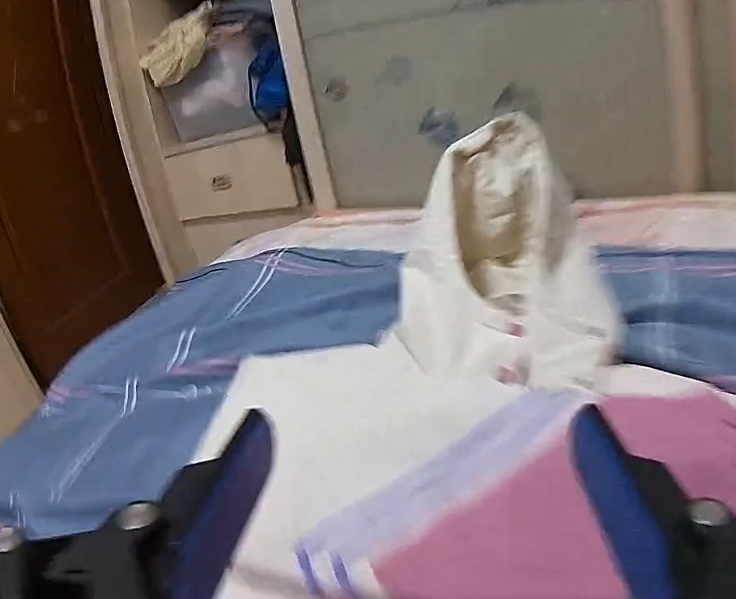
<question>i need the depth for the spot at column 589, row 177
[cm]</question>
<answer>88.2</answer>
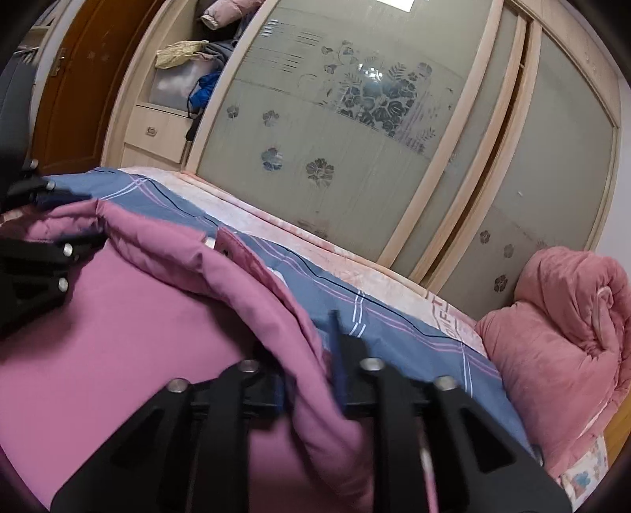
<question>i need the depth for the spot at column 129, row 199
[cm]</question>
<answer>40.6</answer>
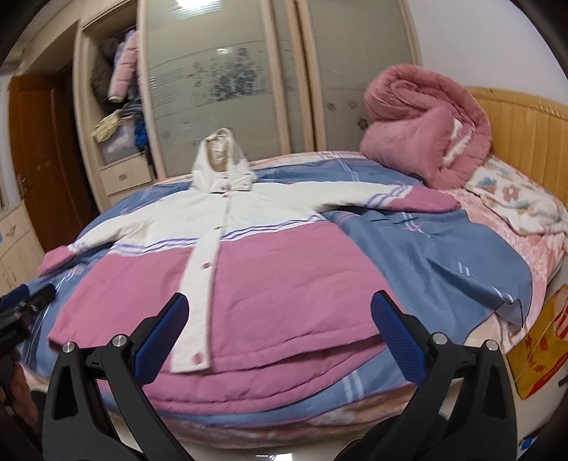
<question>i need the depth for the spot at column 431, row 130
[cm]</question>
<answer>60.4</answer>
